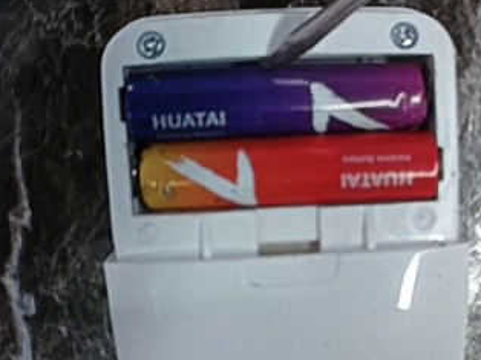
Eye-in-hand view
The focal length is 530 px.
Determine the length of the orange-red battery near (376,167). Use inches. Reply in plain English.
Around 1.7 in long.
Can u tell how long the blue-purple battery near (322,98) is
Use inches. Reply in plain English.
I'd guess 1.7 in.
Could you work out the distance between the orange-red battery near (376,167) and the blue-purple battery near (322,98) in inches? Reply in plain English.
approx 0.5 in
